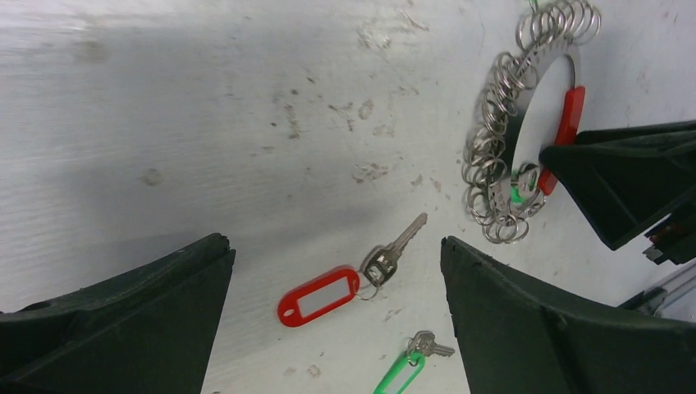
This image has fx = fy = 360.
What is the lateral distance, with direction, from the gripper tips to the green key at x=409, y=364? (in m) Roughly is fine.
Right by 0.05 metres.
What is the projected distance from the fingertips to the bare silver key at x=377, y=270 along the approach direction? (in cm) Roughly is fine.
2 centimetres.
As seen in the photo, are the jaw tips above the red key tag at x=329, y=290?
Yes.
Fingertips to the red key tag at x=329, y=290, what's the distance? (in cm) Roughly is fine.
6 centimetres.
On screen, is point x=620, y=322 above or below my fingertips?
Below.
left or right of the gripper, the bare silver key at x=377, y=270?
Right.
